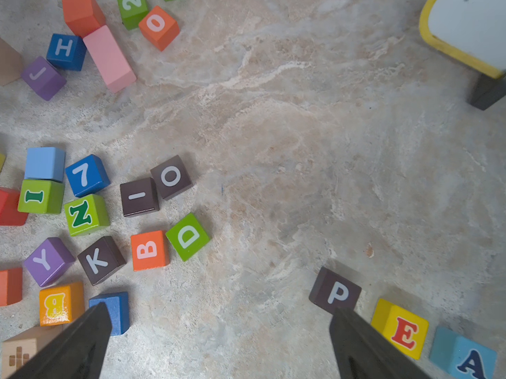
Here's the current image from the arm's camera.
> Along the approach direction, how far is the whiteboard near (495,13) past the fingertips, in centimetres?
16.0 centimetres.
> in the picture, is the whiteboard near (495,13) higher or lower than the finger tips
Higher.
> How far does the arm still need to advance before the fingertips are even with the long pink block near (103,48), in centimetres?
21.7 centimetres.
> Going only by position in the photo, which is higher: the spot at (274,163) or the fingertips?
The spot at (274,163).
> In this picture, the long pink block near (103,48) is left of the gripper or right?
Left.
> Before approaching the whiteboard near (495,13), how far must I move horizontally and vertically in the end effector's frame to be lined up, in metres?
Right: 0.216 metres, up: 0.118 metres.
